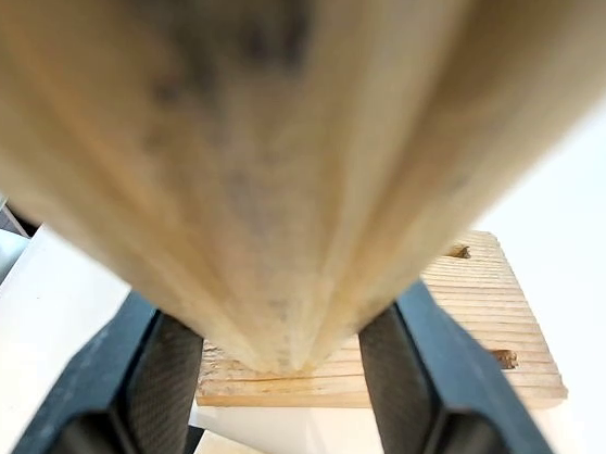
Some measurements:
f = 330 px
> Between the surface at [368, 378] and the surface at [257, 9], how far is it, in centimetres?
Around 8 centimetres, point to point.
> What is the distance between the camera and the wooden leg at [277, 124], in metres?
0.04 metres from the camera.
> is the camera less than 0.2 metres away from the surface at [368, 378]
yes
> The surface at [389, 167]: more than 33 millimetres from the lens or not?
yes
